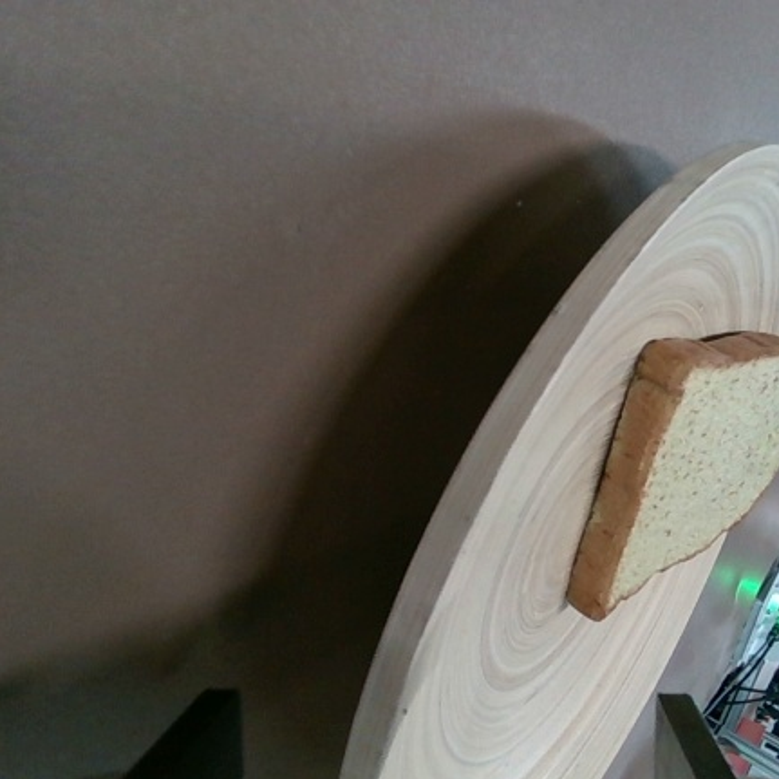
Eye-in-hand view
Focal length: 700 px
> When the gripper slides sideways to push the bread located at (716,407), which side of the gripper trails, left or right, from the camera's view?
left
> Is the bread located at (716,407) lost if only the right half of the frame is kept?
no
